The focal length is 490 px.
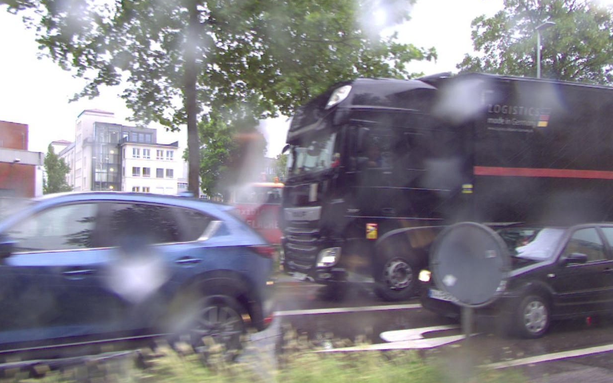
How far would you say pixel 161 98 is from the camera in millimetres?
16005

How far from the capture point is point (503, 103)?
9.89 meters

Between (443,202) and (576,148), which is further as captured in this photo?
(576,148)

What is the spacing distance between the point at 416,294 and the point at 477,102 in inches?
167

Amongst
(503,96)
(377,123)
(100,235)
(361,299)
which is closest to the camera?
(100,235)

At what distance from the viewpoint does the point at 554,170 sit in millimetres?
10040

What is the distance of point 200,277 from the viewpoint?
4.60 m

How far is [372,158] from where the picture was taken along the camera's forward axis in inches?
351

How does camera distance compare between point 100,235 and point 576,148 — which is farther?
point 576,148

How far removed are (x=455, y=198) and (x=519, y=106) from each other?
211 cm

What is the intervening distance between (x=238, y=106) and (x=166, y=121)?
261 cm

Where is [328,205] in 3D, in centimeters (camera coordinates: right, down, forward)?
(35, 23, 851)

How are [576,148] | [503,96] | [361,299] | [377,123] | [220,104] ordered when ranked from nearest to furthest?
[361,299], [377,123], [503,96], [576,148], [220,104]

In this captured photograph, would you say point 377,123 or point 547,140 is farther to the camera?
point 547,140

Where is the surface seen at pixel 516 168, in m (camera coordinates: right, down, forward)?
(3.92, -0.40, 9.93)

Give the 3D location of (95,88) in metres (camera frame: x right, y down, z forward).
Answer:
(-6.23, -2.94, 13.96)

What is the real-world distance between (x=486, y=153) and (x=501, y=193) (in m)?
0.75

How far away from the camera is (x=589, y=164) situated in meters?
10.8

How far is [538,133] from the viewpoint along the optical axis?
9.93m

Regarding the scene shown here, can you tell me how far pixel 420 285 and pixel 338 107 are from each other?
3.15m

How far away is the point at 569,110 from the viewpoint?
34.5 ft

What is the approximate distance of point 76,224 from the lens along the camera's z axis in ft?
13.7

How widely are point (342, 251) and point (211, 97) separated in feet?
29.9
